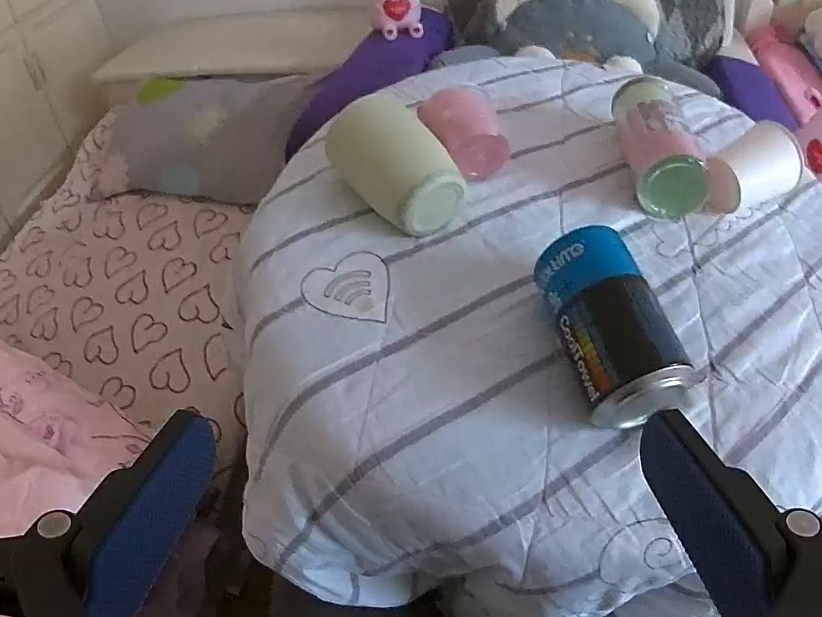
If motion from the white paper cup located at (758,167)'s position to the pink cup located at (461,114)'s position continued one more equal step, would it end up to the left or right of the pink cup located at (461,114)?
left
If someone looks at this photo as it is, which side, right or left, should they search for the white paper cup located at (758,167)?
right
